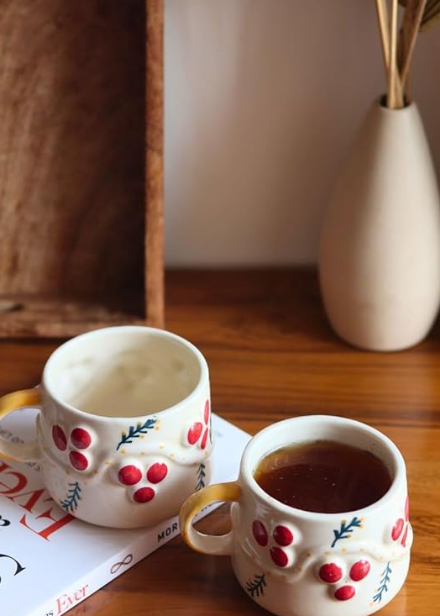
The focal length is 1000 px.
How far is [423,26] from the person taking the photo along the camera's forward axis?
73 centimetres

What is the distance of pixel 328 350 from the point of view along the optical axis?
0.83 metres

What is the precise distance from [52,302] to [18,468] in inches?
8.2

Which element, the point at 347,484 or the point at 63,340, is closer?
the point at 347,484

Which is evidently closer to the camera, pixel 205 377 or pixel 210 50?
pixel 205 377

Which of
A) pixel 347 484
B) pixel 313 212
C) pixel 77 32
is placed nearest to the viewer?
pixel 347 484

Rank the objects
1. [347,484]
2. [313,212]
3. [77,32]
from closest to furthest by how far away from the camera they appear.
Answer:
[347,484] → [77,32] → [313,212]

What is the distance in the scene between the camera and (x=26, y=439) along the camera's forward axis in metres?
0.69

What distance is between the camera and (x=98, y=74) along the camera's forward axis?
2.62 ft

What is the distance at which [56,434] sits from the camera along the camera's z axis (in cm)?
60

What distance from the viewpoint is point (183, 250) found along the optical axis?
95 cm

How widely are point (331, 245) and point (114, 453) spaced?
0.29 metres

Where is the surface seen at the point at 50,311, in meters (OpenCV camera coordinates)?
(-0.14, 0.00, 0.84)

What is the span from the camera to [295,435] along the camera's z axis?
60cm

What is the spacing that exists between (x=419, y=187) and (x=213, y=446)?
26 cm

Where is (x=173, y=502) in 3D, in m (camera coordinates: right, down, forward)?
(-0.03, 0.12, 0.61)

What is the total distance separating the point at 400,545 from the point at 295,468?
0.08m

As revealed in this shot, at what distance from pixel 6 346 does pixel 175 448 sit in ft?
0.91

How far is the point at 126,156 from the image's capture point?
2.71ft

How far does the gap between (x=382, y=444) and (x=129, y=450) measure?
0.15 metres

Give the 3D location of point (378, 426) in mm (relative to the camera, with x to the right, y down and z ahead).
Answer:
(117, 88, 741)

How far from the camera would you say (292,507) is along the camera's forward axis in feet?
1.82

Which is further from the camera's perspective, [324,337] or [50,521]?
[324,337]
